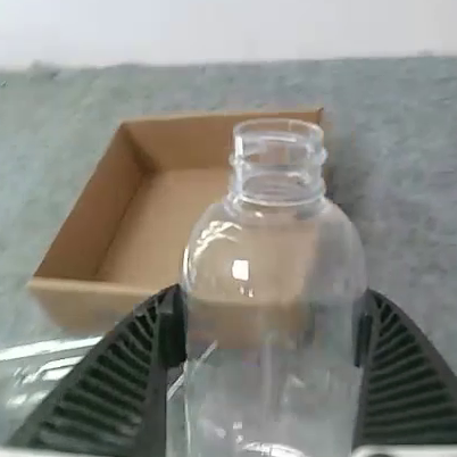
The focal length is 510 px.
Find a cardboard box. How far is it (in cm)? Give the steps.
Pixel: (115, 254)
Edge pixels: (48, 313), (230, 112)
Span in pixels = √((230 - 48)² + (313 - 112)²) = 271 px
Actual span ≈ 17.9 cm
Distance from the camera = focal length · actual span / span in pixels = 510 · 17.9 / 271 = 33.7 cm
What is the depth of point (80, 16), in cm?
51.0
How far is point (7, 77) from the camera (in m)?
0.578
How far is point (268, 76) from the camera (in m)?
0.477
